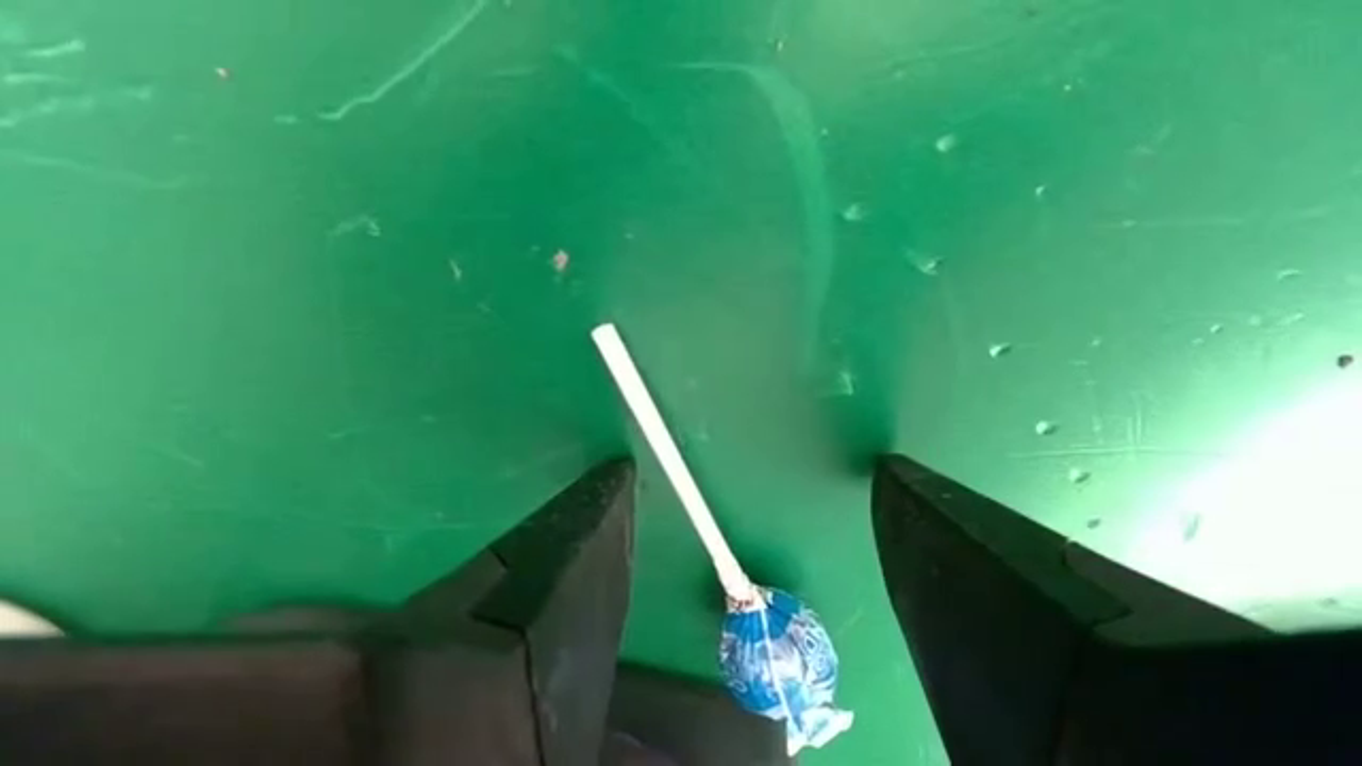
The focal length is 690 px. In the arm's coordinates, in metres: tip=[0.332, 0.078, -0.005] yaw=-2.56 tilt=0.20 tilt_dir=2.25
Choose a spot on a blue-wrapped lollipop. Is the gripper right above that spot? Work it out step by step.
Blue-wrapped lollipop: at (782, 658)
Spot straight below the gripper: (745, 498)
Gap right in the picture ≈ 0.006 m
Gap up in the picture ≈ -0.023 m
Picture right, in the arm's axes = (cos(yaw), sin(yaw)) = (cos(-2.56), sin(-2.56)) = (-0.836, -0.549)
Picture up, in the arm's axes = (-sin(yaw), cos(yaw)) = (0.549, -0.836)
Move = gap right × picture right + gap up × picture up = 0.006 × (-0.836, -0.549) + (-0.023) × (0.549, -0.836) = (-0.018, 0.016) m
New position = tip + move = (0.332, 0.078) + (-0.018, 0.016) = (0.314, 0.094) m
Distance to move = √((-0.018)² + 0.016²) = 0.024 m
Lined up (within 0.02 m)? 0.024 ≥ 0.02, so no
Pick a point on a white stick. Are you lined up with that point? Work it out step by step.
White stick: at (662, 445)
Spot straight below the gripper: (745, 498)
Gap right in the picture ≈ -0.013 m
Gap up in the picture ≈ 0.012 m
Picture right, in the arm's axes = (cos(yaw), sin(yaw)) = (cos(-2.56), sin(-2.56)) = (-0.836, -0.549)
Picture up, in the arm's axes = (-sin(yaw), cos(yaw)) = (0.549, -0.836)
Move = gap right × picture right + gap up × picture up = -0.013 × (-0.836, -0.549) + 0.012 × (0.549, -0.836) = (0.017, -0.003) m
New position = tip + move = (0.332, 0.078) + (0.017, -0.003) = (0.349, 0.075) m
Distance to move = √(0.017² + (-0.003)²) = 0.017 m
Lined up (within 0.02 m)? 0.017 < 0.02, so yes
